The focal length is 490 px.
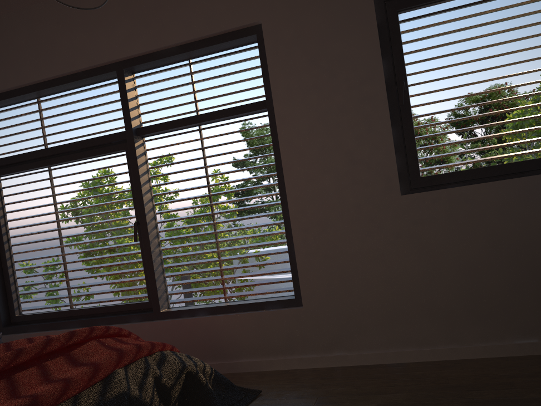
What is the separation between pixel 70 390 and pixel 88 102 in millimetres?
2611

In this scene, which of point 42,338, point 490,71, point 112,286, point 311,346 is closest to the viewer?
point 42,338

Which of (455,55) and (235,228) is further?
(235,228)

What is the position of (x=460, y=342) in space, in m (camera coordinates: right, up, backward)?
(1.18, -0.87, -3.02)

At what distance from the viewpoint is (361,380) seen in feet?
9.46

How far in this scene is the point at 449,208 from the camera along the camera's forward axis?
3037 mm

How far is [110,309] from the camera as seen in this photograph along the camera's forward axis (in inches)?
151

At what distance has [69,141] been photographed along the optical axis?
399cm

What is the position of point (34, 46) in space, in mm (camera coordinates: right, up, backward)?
(-1807, 1193, -3860)

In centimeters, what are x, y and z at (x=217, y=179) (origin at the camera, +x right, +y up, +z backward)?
(-39, 17, -364)

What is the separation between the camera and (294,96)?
130 inches

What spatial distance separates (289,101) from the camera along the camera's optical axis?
3.31 metres

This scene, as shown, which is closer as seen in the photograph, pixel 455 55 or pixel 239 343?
pixel 455 55

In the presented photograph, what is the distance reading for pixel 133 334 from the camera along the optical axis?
276cm

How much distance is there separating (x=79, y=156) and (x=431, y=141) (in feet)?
8.62

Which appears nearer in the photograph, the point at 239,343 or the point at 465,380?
the point at 465,380

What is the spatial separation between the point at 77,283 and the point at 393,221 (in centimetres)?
256

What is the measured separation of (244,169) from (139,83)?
1.06 meters

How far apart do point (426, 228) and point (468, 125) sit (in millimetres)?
680

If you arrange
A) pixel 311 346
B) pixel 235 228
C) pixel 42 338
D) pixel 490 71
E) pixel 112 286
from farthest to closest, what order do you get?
pixel 112 286, pixel 235 228, pixel 311 346, pixel 490 71, pixel 42 338

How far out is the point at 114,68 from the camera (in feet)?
12.2

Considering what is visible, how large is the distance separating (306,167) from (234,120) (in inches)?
27.4

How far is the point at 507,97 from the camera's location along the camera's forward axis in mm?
3019
